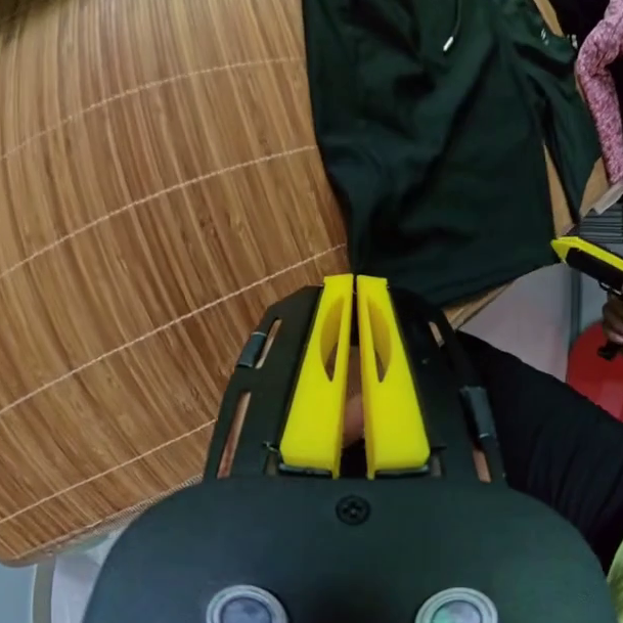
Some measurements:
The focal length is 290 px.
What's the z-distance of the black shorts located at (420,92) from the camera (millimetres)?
219 mm.
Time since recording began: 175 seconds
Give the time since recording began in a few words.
175 seconds
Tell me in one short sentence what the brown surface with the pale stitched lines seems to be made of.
It seems to be made of thin bamboo strips.
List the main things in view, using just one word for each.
Mat, shorts, grippers, person
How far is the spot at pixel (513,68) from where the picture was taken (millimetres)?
241 mm.
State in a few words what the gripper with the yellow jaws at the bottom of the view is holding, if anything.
It isn't holding anything.
